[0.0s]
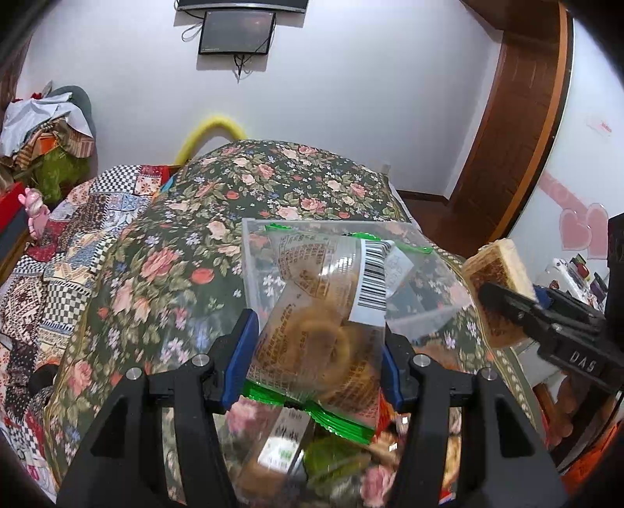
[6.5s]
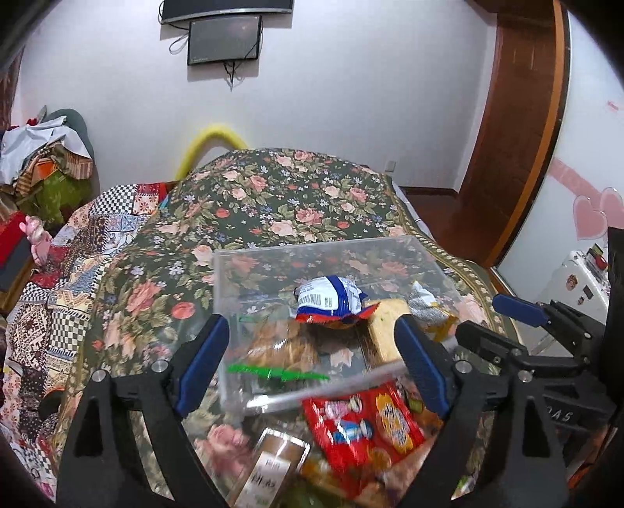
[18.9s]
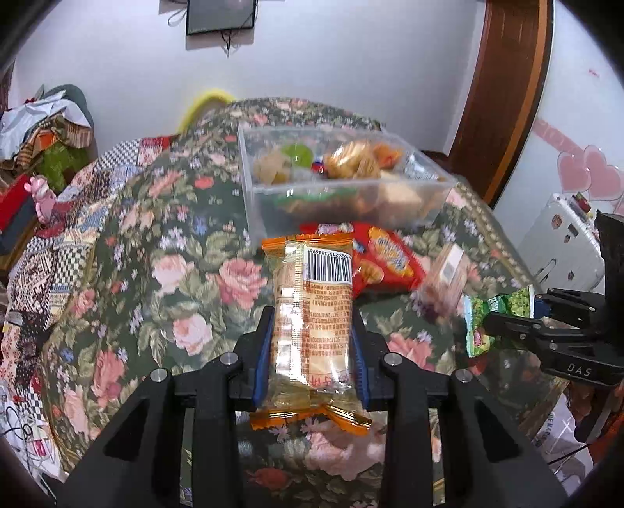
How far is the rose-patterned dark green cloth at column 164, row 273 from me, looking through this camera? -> 0.196 m
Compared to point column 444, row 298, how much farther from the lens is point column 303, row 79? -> 1.101 m
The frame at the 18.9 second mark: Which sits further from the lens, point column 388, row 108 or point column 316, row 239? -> point column 388, row 108
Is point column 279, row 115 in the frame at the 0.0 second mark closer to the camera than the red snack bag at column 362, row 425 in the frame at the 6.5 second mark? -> no
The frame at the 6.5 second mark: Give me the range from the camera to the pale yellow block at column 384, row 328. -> 0.234 m
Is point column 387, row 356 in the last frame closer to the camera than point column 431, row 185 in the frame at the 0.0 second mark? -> yes
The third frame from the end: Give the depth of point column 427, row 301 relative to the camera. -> 0.279 m
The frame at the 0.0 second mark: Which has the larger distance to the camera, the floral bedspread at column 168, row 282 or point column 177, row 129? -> point column 177, row 129
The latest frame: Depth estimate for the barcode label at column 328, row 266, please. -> 0.113 m
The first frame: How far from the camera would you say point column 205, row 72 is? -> 0.985 m
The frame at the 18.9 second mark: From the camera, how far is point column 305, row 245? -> 0.120 m
